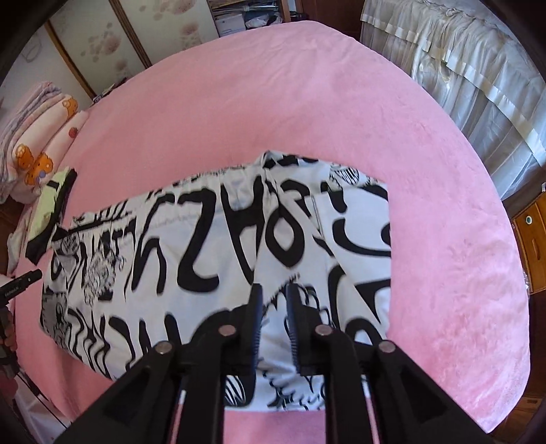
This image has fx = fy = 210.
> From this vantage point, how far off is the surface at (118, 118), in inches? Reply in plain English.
21.0 inches or so.
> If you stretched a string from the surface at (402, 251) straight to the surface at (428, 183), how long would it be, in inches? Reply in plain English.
Just about 4.5 inches.
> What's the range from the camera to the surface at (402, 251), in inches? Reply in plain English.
The depth is 7.8 inches.
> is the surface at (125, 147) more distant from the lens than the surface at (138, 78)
no
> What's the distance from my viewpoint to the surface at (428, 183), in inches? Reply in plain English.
It's 8.7 inches away.
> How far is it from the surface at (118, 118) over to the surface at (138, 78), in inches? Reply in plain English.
About 21.4 inches, straight-line.
